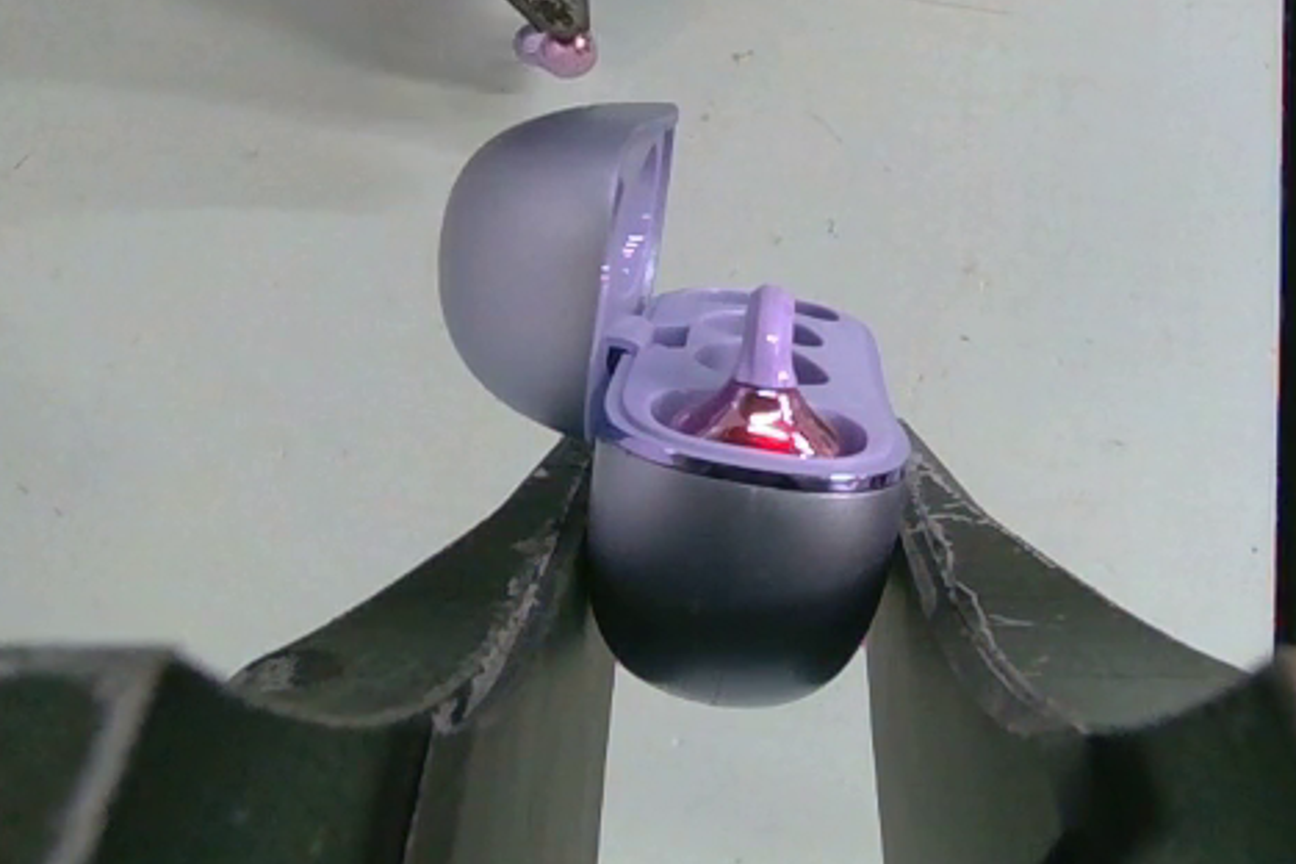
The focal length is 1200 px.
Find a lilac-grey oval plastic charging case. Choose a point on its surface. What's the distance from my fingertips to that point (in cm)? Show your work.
Where the fingertips would meet: at (751, 448), depth ~ 14.9 cm
Lilac-grey oval plastic charging case: at (735, 535), depth ~ 9.7 cm
Ahead = object depth - fingertip depth = 9.7 - 14.9 = -5.2 cm
Right of the fingertips ~ -0.1 cm
Down from the fingertips ~ 0.1 cm
Straight-line distance = sqrt(ahead**2 + right**2 + down**2) = sqrt((-5.2)**2 + (-0.1)**2 + 0.1**2) = 5.2 cm
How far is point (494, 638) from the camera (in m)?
0.08
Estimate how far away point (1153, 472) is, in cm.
36.7
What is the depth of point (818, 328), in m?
0.12
